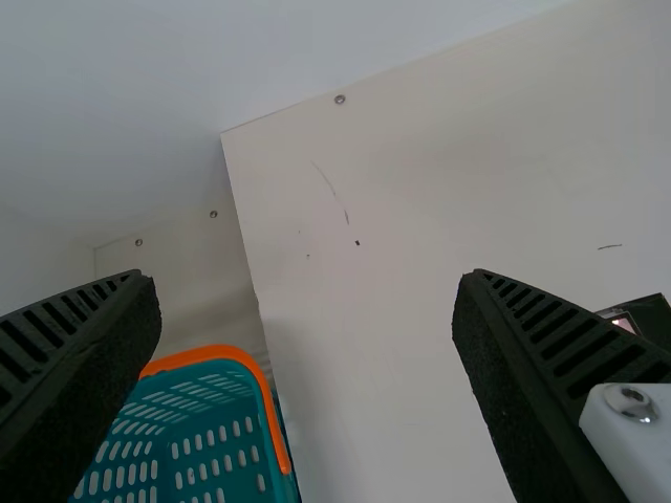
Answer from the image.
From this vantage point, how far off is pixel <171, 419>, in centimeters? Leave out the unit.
53.1
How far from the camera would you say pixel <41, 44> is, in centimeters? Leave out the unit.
39.2
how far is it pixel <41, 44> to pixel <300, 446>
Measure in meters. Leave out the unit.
0.465
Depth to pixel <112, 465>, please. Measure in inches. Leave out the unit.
18.5
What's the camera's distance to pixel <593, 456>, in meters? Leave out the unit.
0.061
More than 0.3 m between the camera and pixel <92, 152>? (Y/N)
Y
